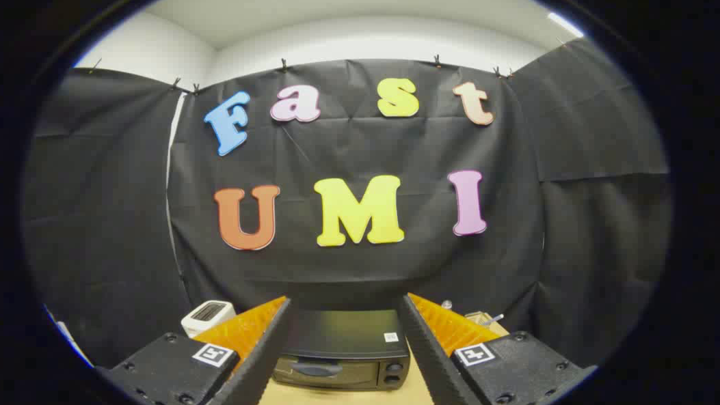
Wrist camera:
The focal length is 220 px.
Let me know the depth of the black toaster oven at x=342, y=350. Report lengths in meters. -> 0.364 m.
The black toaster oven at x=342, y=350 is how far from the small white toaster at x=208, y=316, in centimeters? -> 45.2 cm.
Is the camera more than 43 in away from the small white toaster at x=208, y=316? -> No.
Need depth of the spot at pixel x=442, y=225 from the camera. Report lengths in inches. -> 32.8 in.
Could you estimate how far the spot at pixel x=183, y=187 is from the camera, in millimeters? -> 779 mm.
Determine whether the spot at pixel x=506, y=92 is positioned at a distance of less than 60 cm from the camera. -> No.
